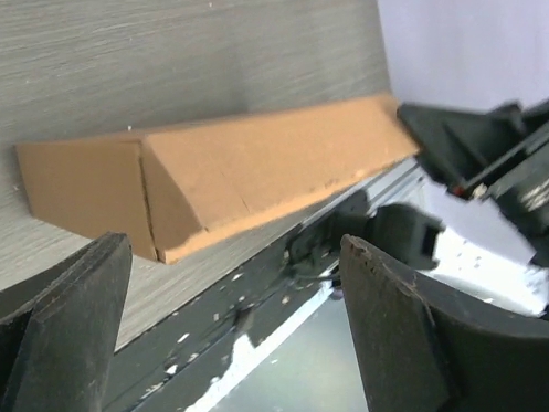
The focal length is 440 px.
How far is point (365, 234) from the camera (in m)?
0.567
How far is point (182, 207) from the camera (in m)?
0.207
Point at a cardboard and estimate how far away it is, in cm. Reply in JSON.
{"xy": [180, 186], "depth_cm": 20.8}
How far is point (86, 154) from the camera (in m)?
0.253
